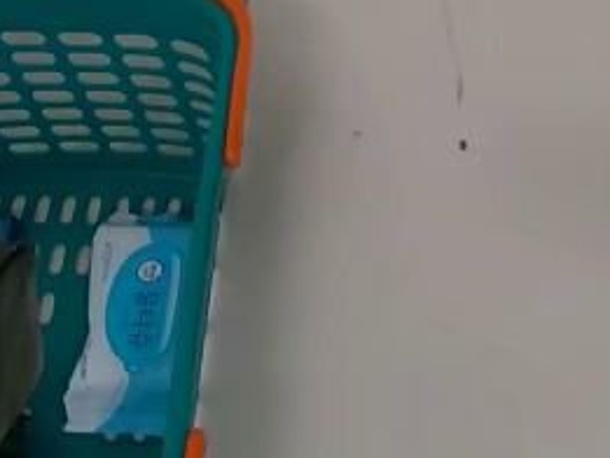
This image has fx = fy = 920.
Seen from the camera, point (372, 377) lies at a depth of four hundred forty-nine millimetres.
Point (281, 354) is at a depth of four hundred sixty millimetres.
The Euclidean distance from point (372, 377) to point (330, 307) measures forty-two millimetres.
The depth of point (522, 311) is four hundred fifty-three millimetres.
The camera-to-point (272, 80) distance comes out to five hundred twenty-five millimetres.
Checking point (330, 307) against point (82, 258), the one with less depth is point (330, 307).
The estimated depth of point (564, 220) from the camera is four hundred sixty-nine millimetres.
